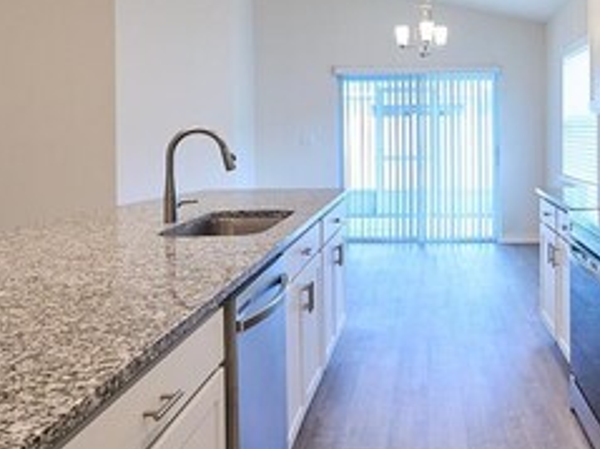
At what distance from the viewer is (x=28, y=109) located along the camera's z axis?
20.1 feet

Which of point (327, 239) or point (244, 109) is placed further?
point (244, 109)

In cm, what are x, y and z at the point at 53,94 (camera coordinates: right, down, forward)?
(-195, -111, 606)

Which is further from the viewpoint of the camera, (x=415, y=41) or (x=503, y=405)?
(x=415, y=41)

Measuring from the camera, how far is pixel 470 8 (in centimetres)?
719

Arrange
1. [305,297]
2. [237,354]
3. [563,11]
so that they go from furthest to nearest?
[563,11]
[305,297]
[237,354]

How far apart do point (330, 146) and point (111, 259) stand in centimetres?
593

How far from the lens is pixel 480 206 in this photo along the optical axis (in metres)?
7.54

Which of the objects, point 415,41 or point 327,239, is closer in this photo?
point 327,239

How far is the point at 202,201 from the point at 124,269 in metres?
1.56

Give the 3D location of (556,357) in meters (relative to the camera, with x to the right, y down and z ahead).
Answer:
(1.40, 0.71, 3.58)

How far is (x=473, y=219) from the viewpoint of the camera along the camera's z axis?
757 centimetres

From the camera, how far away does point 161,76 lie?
6.30m

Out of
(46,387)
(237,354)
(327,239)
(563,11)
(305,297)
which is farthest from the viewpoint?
(563,11)

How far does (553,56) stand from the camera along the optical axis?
22.0 feet

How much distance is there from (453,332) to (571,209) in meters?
1.63

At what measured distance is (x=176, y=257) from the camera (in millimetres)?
1929

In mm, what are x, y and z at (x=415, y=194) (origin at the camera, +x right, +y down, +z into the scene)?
(1355, -360, 7662)

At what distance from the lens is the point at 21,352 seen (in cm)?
119

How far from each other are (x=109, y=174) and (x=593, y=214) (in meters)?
4.32

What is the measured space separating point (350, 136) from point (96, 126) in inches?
112

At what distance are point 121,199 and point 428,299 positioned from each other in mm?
2701

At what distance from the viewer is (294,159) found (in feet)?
25.6
